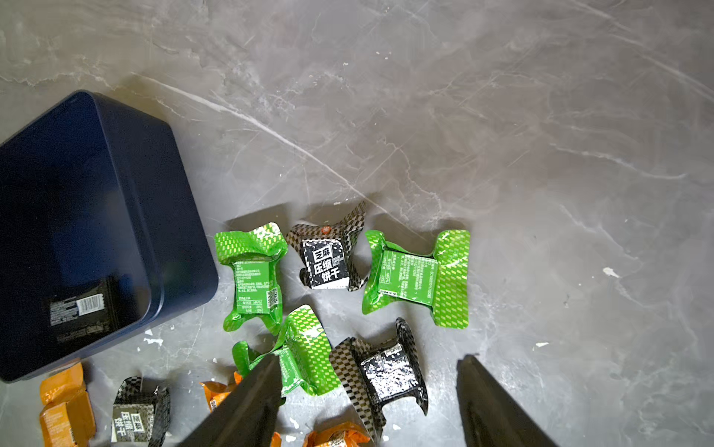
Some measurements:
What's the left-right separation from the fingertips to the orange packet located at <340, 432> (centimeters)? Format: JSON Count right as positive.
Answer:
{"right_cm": -1.9}
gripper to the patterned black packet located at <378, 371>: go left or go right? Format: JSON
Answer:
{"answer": "right"}
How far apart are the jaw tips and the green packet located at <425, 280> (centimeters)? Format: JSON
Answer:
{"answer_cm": 10.5}
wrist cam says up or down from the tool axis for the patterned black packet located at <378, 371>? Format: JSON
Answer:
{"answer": "down"}
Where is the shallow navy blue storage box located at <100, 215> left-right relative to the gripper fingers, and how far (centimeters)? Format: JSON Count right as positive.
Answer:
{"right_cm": -28.5}
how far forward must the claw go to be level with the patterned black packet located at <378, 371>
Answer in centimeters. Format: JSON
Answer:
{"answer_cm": 6.4}
